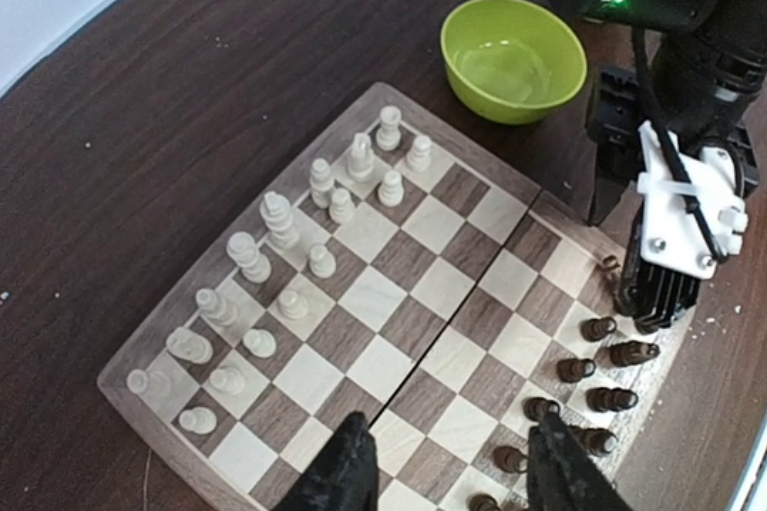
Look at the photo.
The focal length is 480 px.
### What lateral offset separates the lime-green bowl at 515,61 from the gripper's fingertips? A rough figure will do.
0.05 metres right.

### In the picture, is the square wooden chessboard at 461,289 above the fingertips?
Yes.

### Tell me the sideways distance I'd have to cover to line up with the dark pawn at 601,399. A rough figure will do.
0.09 metres right.

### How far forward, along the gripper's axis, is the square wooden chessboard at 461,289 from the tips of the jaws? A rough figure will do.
0.17 metres.

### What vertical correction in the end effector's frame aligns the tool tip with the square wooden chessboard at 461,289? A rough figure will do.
0.09 metres down.

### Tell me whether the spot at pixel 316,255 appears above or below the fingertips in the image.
Above.

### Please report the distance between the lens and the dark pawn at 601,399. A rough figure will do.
0.25 metres.

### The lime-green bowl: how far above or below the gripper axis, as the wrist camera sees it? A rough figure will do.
0.02 metres up.

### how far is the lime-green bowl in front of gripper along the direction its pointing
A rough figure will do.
0.33 metres.

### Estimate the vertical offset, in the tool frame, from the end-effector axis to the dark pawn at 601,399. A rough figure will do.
0.13 metres down.

